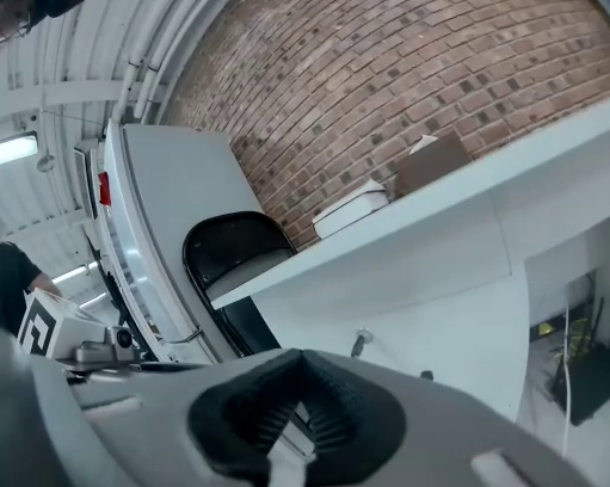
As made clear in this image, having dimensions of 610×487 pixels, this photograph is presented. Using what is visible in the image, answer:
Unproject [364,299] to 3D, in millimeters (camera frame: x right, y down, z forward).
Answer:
(62, 57, 176)

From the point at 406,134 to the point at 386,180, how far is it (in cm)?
18.4

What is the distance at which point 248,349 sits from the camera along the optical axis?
0.449m

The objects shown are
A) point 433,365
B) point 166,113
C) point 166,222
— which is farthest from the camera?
point 166,113

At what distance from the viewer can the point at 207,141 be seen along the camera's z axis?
0.765m

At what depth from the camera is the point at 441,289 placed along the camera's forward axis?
5.25 inches

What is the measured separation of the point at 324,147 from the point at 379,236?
73.4 cm

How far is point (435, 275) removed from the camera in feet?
0.440

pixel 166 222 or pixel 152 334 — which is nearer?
pixel 166 222

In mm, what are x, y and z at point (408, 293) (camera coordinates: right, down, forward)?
(96, 44, 150)

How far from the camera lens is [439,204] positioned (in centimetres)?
7.4

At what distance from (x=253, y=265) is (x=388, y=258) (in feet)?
1.785

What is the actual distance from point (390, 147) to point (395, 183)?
13.2 centimetres

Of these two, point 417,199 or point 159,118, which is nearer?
point 417,199

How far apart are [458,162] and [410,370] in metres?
0.532

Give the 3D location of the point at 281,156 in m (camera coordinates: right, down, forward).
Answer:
(-0.111, -0.412, 0.820)

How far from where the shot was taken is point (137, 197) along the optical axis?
441 millimetres

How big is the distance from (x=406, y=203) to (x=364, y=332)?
0.157 meters

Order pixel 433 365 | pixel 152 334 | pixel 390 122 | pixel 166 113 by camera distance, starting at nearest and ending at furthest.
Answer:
1. pixel 433 365
2. pixel 390 122
3. pixel 152 334
4. pixel 166 113

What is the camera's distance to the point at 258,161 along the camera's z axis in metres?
0.892

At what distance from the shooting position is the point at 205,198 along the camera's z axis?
2.089 feet

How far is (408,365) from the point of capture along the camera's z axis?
16.3cm

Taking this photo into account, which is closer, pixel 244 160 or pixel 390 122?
pixel 390 122
